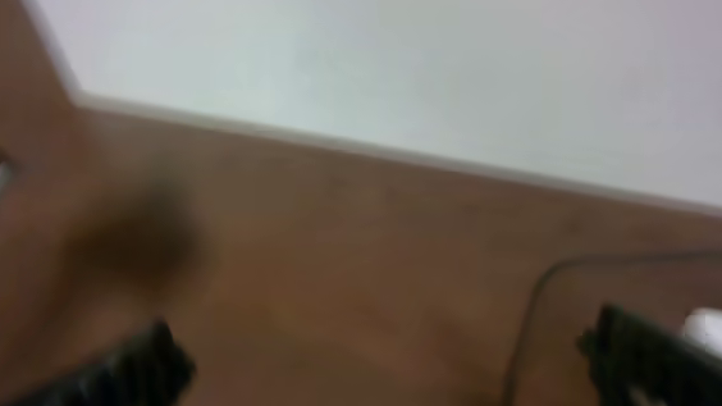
Going straight from the spot at pixel (254, 181) to the white wall at (416, 56) covers 11.7 in.
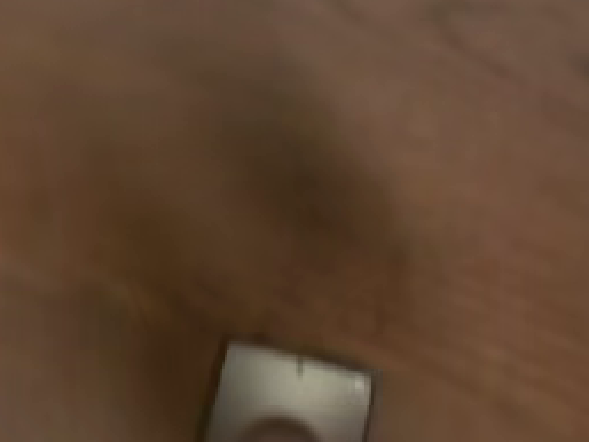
Going straight from the spot at pixel (260, 278) to the spot at pixel (46, 305) covers 4.2 in.
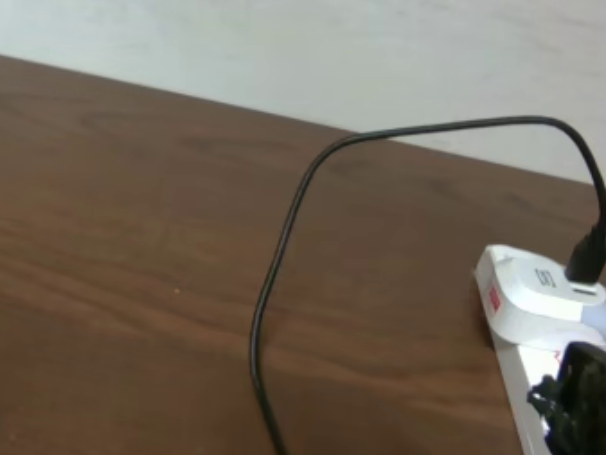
Going straight from the spot at pixel (374, 326) to the spot at pixel (545, 238) covers 8.2 in.
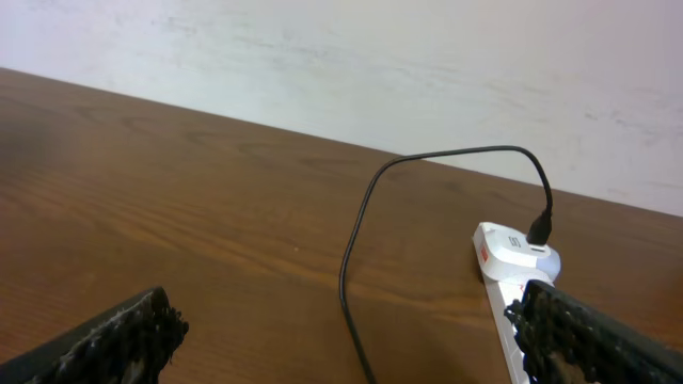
Going straight from the spot at pixel (251, 355) to the pale wall at (428, 64) covers 18.7 in.
